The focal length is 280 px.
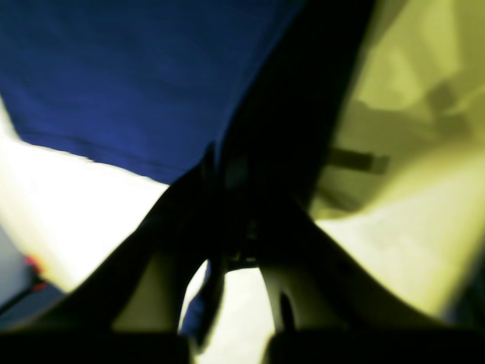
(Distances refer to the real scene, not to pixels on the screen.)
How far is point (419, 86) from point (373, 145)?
0.034 metres

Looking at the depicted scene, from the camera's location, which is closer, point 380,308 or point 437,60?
point 380,308

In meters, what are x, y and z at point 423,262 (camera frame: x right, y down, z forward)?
(0.112, 0.050, 0.176)

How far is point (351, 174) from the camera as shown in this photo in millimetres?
164

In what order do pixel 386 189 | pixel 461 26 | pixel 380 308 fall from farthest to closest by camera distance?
pixel 386 189, pixel 461 26, pixel 380 308

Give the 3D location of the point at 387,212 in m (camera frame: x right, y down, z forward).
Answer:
(0.087, 0.019, 0.170)

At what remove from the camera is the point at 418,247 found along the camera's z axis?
17.2 centimetres

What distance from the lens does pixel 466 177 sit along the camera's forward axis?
14.5 cm

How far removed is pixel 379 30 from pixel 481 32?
3.8 centimetres

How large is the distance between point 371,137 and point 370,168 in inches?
0.71

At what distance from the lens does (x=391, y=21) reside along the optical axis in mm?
126

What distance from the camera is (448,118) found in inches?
5.35

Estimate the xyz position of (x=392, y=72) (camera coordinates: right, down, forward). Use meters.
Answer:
(0.072, -0.052, 0.135)

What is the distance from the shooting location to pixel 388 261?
18.4cm

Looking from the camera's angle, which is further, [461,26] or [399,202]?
[399,202]

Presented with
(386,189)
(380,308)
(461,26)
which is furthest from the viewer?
(386,189)

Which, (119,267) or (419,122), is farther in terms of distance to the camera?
(419,122)

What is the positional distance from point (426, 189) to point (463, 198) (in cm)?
1.7

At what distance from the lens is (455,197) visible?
0.497 ft

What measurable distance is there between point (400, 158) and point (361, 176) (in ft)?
0.072

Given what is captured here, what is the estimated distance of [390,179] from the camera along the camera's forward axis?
16.0cm

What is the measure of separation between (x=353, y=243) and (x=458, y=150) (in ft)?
0.258

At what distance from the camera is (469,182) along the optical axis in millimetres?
146
